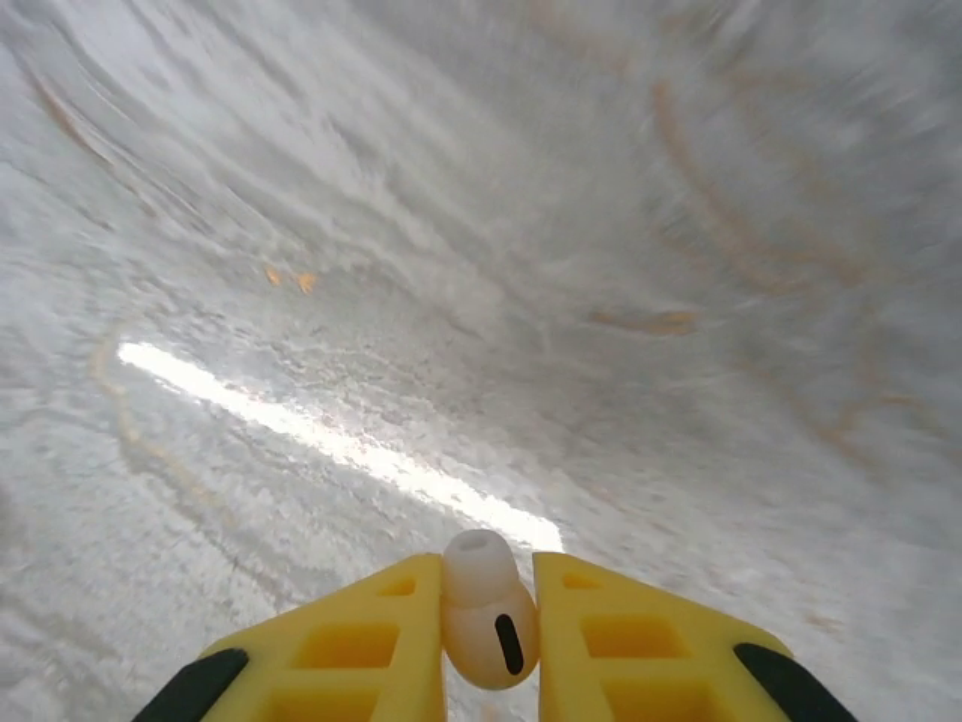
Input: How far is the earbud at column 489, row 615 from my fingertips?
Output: 1.0 centimetres.
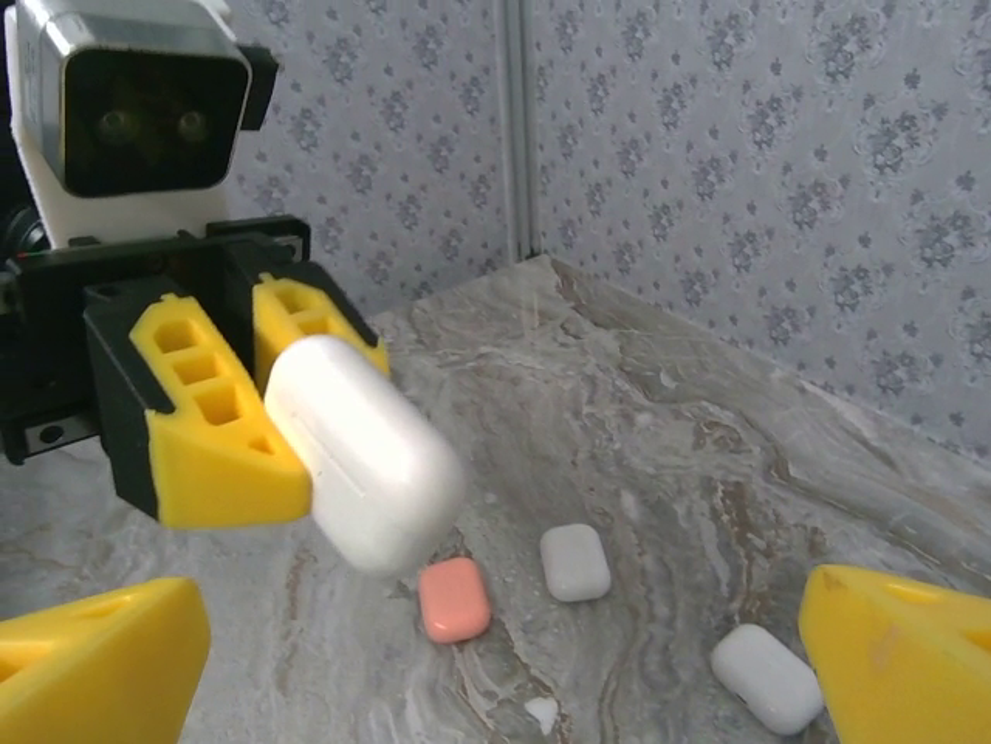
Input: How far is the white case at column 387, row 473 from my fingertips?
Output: 4.7 centimetres.
